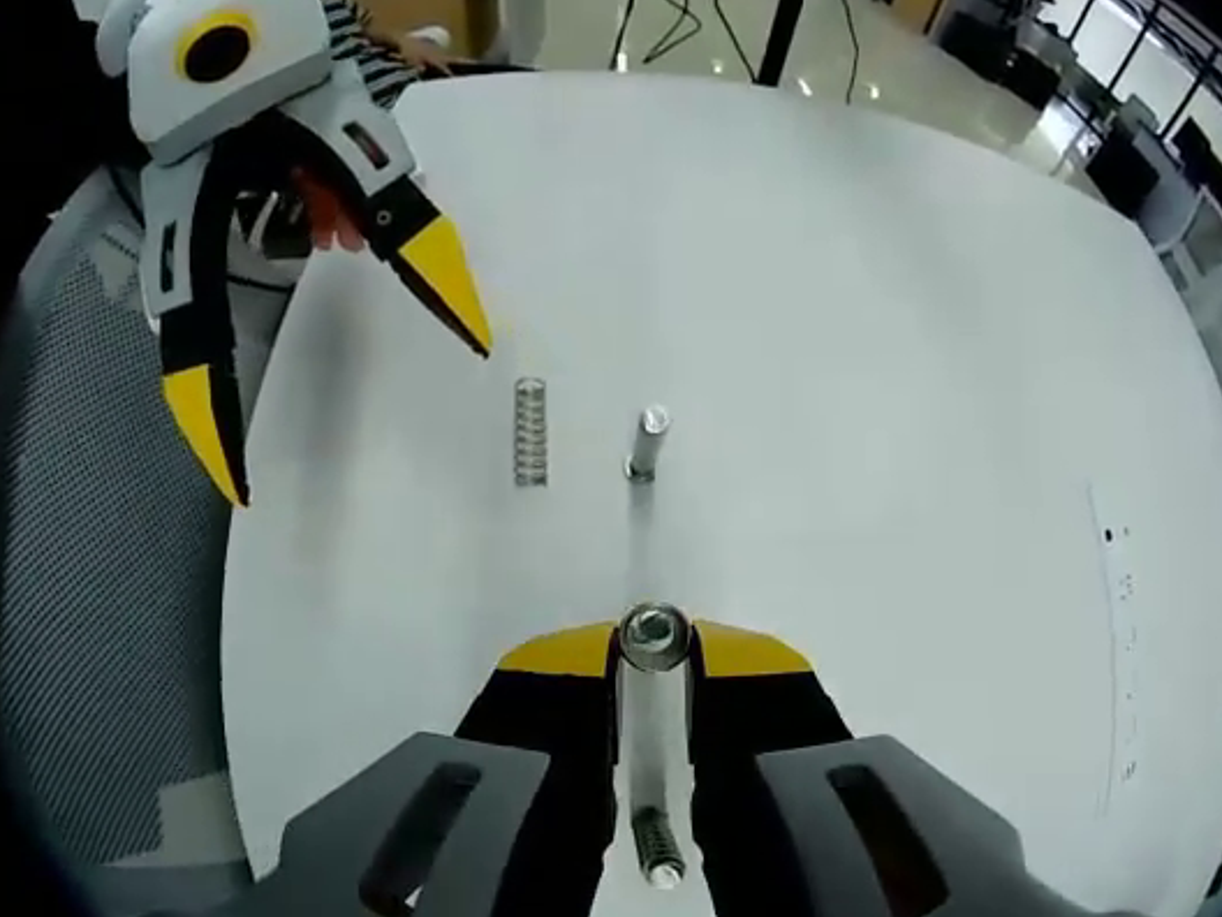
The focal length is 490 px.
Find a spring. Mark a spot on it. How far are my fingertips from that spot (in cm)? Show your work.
Where the fingertips would meet: at (652, 637), depth: about 12.5 cm
Spring: at (528, 387), depth: about 24.1 cm
Ahead = object depth - fingertip depth = 24.1 - 12.5 = 11.6 cm
Right of the fingertips: about -5.8 cm
Down from the fingertips: about -7.4 cm
Total distance = sqrt(ahead^2 + right^2 + down^2) = sqrt(11.6^2 + (-5.8)^2 + (-7.4)^2) = 14.9 cm
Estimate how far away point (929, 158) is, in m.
0.405
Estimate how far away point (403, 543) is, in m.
0.206
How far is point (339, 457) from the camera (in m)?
0.221
